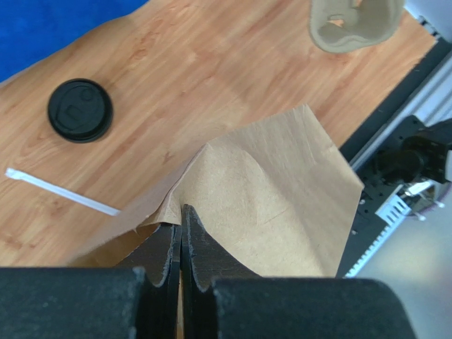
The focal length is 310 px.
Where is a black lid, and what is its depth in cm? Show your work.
Position in the image: (79, 105)
Edge pixels: (47, 110), (112, 110)
Apparent size = 112 - 47 = 65 px
Physical size: about 8.4 cm
Distance from the camera = focal length * physical size / apparent size = 310 * 8.4 / 65 = 40.1 cm
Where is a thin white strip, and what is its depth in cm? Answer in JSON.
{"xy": [15, 174], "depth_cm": 49.4}
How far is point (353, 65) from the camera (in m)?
0.547
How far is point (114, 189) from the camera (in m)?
0.505
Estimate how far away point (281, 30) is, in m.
0.541
